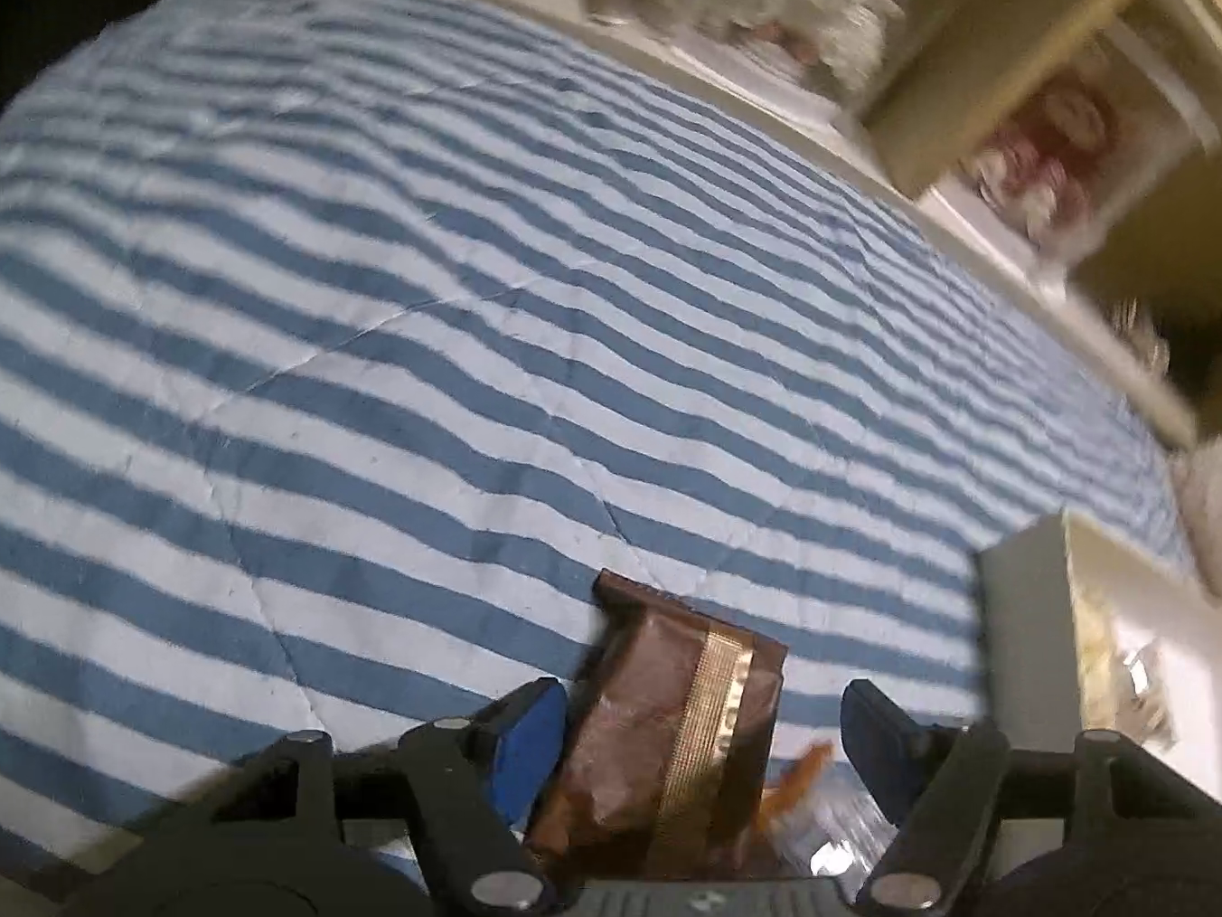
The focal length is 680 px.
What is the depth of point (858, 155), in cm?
39.8
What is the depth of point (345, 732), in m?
0.13
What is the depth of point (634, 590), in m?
0.18
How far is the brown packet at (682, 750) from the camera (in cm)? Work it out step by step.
Actual size ≈ 4.1 cm
Edge pixels: (578, 722), (764, 772)
Size in the image = √((764 − 578)² + (772 − 722)²) = 193 px
Distance = focal length × actual size ÷ size in the image = 680 × 4.1 ÷ 193 = 14.4 cm
